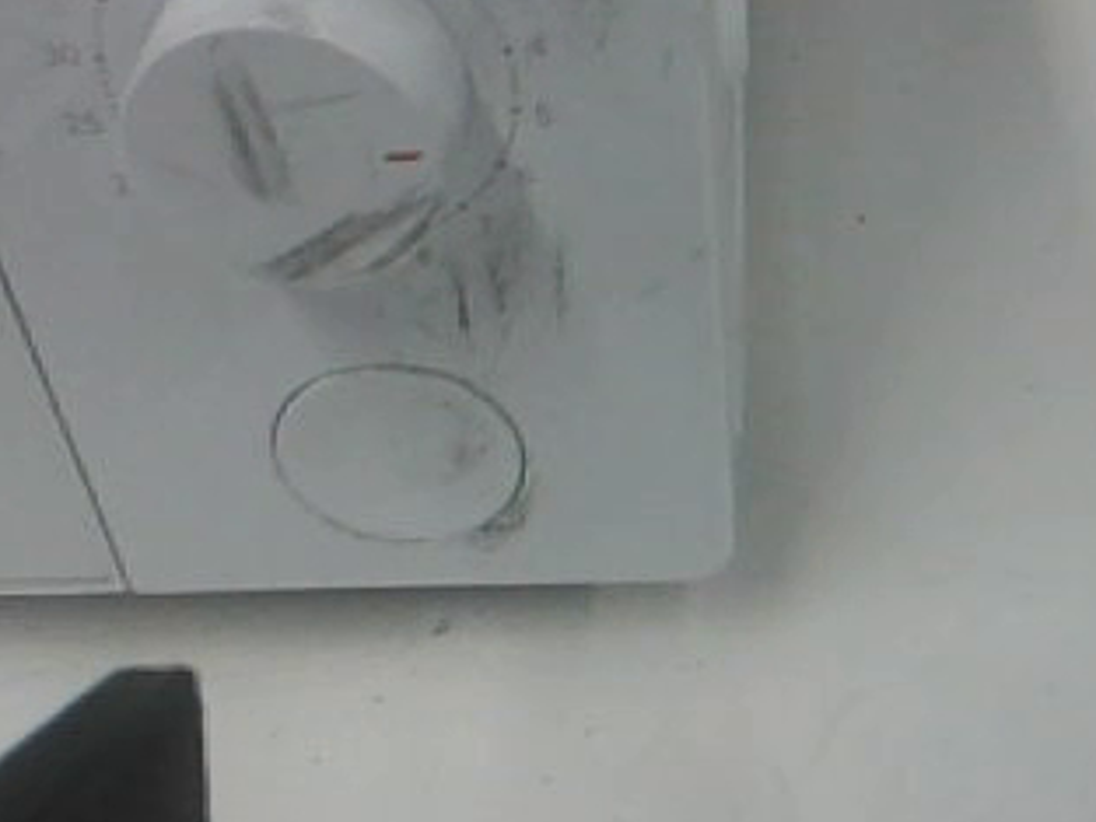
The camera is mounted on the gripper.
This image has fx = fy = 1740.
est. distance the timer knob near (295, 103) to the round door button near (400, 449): 7.0 cm
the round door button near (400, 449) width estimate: 3.5 cm
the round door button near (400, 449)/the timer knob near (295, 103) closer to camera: The timer knob
